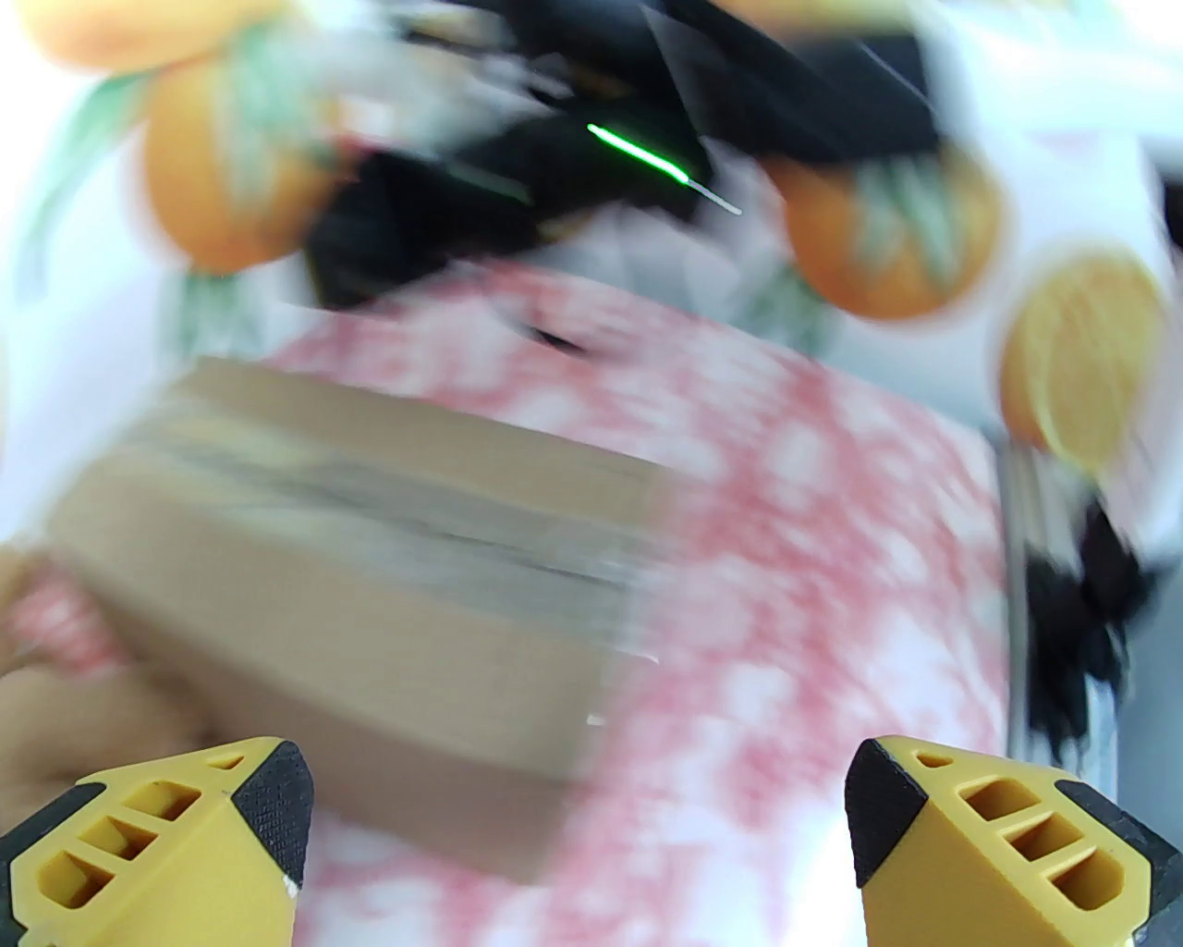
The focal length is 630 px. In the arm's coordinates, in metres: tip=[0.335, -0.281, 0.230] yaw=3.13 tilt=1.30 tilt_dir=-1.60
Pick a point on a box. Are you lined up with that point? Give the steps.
Box: pixel (396, 586)
Spot straight below the gripper: (511, 914)
Offset right in the picture ≈ -0.040 m
Offset up in the picture ≈ 0.076 m
Picture right, in the arm's axes = (cos(yaw), sin(yaw)) = (cos(3.13), sin(3.13)) = (-1.000, 0.012)
Picture up, in the arm's axes = (-sin(yaw), cos(yaw)) = (-0.012, -1.000)
Move = offset right * picture right + offset up * picture up = -0.040 * (-1.000, 0.012) + 0.076 * (-0.012, -1.000) = (0.039, -0.076) m
Goal = tip + move = (0.335, -0.281) + (0.039, -0.076) = (0.374, -0.357) m
Distance to move = sqrt(0.039^2 + (-0.076)^2) = 0.085 m
Lined up (within 0.02 m)? 0.085 >= 0.02, so no
